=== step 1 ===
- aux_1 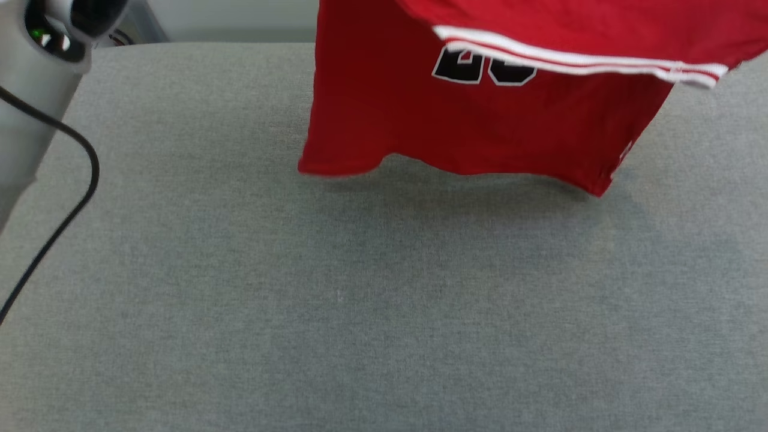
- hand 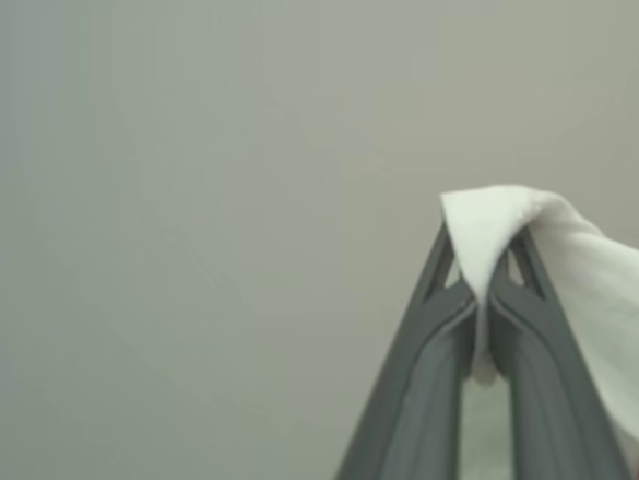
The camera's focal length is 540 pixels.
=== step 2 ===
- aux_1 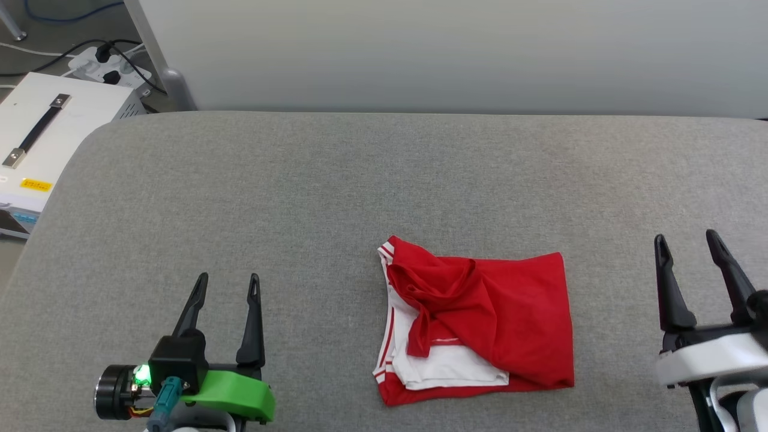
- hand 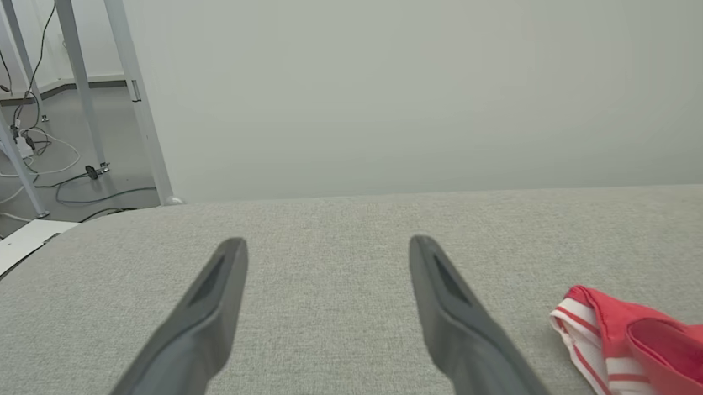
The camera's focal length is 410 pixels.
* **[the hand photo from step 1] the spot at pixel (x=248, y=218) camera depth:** 16.3 inches
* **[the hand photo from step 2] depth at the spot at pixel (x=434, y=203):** 17.5 inches
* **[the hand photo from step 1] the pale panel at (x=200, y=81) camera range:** 15.1 inches
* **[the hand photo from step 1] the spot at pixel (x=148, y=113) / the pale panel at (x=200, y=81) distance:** 1.6 inches
